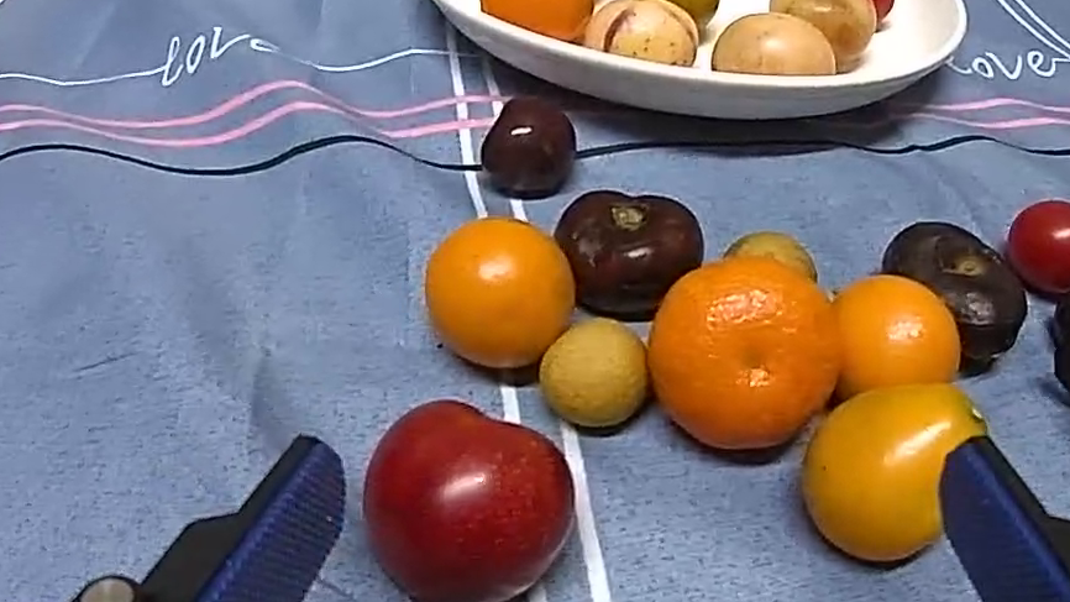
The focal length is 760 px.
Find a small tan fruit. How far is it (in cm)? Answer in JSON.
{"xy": [594, 372], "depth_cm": 17.0}
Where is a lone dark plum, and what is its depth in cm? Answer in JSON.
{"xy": [528, 146], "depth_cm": 23.6}
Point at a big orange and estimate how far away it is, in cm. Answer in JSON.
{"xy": [744, 351], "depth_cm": 16.1}
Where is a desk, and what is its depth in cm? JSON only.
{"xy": [21, 246], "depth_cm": 19.3}
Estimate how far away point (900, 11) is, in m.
0.35
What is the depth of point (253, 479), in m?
0.15
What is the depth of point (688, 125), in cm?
27.7
